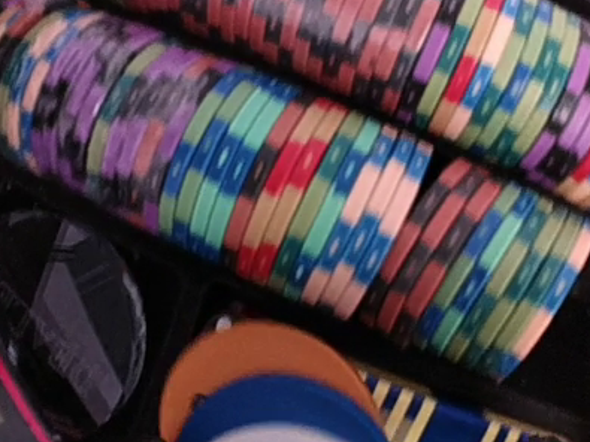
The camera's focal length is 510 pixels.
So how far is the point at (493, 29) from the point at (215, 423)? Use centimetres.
8.9
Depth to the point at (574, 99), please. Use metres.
0.084
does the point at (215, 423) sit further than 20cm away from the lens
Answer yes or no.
no
